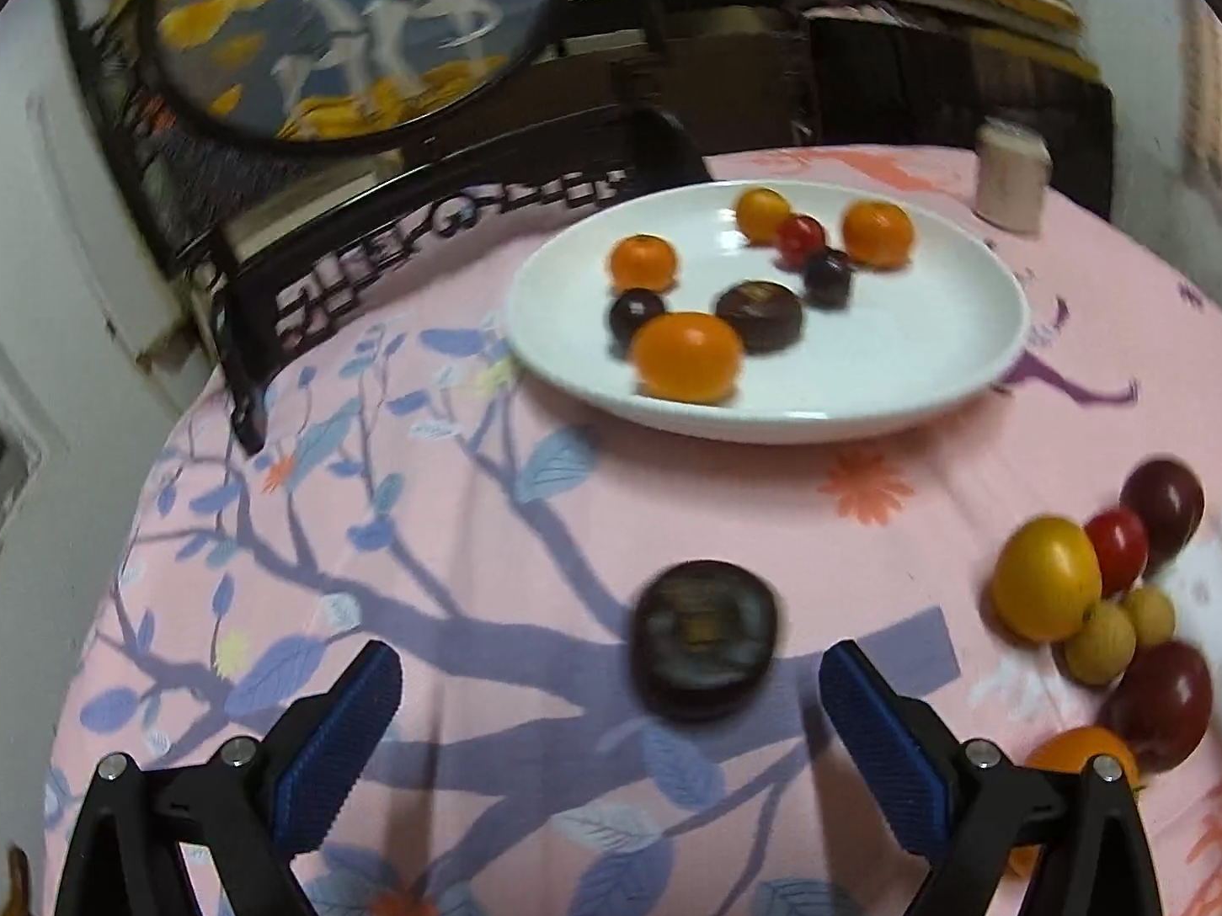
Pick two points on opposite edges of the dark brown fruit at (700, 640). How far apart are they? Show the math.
Actual span ≈ 3.6 cm
Opposite edges: (629, 640), (776, 640)
Span in pixels = 776 − 629 = 147 px
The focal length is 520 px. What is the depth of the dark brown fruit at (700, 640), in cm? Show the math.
Distance from the camera = focal length × actual span / span in pixels = 520 × 3.6 / 147 = 12.7 cm
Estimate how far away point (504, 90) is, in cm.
27.6
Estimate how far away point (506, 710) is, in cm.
13.8
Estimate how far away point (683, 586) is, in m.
0.128
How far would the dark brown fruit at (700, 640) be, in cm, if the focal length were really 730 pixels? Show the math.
Distance from the camera = focal length × actual span / span in pixels = 730 × 3.6 / 147 = 17.9 cm
